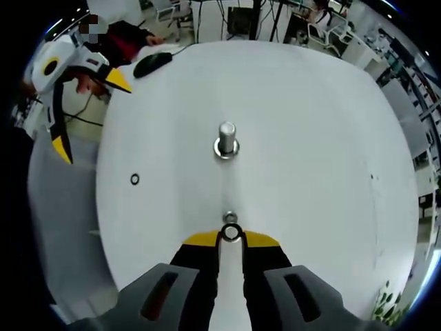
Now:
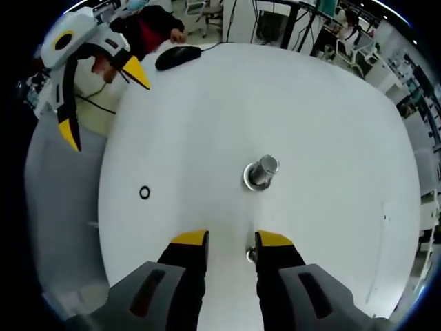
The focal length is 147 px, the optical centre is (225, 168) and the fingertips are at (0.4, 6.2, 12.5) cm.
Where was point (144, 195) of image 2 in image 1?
[134, 181]
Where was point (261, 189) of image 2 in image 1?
[231, 156]
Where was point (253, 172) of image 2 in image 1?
[220, 141]
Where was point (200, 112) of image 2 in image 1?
[175, 106]
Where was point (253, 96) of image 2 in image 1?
[222, 84]
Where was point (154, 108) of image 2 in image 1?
[137, 108]
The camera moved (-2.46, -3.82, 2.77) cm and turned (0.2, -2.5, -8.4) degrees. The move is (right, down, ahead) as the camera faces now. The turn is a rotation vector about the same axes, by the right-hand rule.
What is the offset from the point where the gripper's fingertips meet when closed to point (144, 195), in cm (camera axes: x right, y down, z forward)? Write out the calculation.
In image 1: (134, 181)
Lens distortion: too large to triangulate
Depth: about 18.4 cm
Right of the camera: about -11.6 cm
Down from the camera: about 3.8 cm
From the fingertips = (right, down, depth) - fingertips = (-11.6, 3.8, 18.4) - (0.4, 6.2, 12.5) = (-12.0, -2.4, 5.9) cm
Between the fingers? no
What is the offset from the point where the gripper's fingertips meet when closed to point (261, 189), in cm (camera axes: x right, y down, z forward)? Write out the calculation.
In image 1: (231, 156)
Lens distortion: small
Corrected for the turn = (231, 156) rotated by (-0.2, 2.5, 8.4) degrees = (239, 158)
Parallax in y = 158 - 189 = -31 px
Pixels from centre = 158 - 168 = -10 px
Depth = (focal length * move down - pixels from centre * move ahead) / parallax = (147 * (-3.82) - (-10) * 2.77) / (-31) = (-561.54 - (-27.7)) / (-31) = -533.84 / (-31) = 17.2 cm
Right of the camera = (x - centre x) * depth / focal length = (261 - 225) * 17.2 / 147 = 4.2 cm
Down from the camera = (y - centre y) * depth / focal length = (189 - 168) * 17.2 / 147 = 2.5 cm
From the fingertips = (right, down, depth) - fingertips = (4.2, 2.5, 17.2) - (0.4, 6.2, 12.5) = (3.8, -3.7, 4.7) cm
Between the fingers? no
